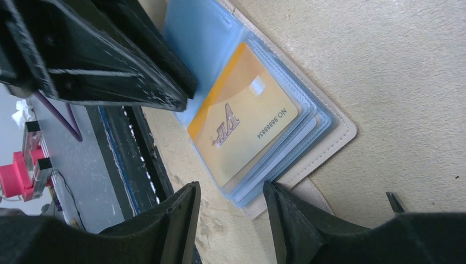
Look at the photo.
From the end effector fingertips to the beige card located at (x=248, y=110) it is 4.2 centimetres.
